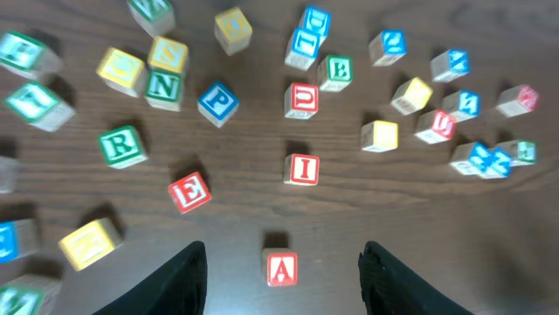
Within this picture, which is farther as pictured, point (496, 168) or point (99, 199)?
point (496, 168)

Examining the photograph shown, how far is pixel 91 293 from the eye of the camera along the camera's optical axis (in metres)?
0.26

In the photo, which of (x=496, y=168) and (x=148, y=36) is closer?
(x=148, y=36)

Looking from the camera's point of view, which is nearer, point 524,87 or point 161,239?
point 161,239

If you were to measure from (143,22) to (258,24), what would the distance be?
0.407ft

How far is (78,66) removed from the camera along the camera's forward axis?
0.28m

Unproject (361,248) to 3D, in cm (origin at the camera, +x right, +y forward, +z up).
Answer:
(9.3, 33.1, -10.5)

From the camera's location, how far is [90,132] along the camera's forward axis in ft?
0.90

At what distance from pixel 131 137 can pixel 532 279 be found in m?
0.54

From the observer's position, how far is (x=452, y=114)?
37.0 cm

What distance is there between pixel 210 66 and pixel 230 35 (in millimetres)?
41

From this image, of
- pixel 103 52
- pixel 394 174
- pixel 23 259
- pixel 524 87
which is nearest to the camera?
pixel 23 259

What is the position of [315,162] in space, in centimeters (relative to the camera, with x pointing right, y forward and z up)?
(3.6, 29.8, -0.5)

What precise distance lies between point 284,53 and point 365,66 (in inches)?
4.29

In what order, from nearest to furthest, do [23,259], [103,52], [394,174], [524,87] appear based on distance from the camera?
[23,259]
[103,52]
[394,174]
[524,87]

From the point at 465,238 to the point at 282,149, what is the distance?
273mm

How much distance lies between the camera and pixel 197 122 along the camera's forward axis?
0.30 metres

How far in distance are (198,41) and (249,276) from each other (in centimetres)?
26.0

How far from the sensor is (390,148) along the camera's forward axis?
0.33 metres

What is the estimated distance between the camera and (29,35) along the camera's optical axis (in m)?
0.27

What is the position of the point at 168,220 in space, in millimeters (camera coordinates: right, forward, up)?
(-113, 282, -62)

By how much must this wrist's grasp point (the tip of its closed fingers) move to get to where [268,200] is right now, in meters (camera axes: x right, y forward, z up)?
(-0.013, 0.215, -0.013)

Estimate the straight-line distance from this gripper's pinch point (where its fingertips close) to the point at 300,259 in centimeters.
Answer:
23.0

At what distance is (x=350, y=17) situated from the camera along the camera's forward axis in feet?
1.21

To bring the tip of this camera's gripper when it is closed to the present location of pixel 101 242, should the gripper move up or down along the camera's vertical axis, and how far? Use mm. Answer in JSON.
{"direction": "down", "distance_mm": 38}

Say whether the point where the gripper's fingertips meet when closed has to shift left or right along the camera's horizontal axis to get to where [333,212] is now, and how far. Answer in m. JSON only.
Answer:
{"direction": "right", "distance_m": 0.061}

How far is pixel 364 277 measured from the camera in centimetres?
8.6
